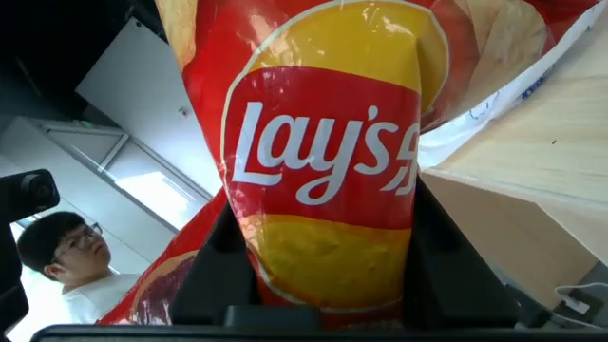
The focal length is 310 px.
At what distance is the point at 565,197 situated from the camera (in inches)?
9.89

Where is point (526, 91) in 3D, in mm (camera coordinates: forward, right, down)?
(375, 274, -98)

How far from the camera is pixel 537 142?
0.315 metres

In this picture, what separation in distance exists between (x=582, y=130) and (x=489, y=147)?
0.109m

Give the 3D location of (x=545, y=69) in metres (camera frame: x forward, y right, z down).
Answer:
(0.350, 0.277, -0.117)

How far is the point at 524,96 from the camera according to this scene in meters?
0.378

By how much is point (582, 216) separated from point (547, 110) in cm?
13.9

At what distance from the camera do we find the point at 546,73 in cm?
36.7

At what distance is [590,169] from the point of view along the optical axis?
24.5 centimetres

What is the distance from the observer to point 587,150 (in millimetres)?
258

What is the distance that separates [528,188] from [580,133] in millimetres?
63

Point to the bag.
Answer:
[323, 190]

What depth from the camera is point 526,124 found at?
348 millimetres

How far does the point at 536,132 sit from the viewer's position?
1.070ft

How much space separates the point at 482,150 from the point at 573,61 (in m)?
0.135
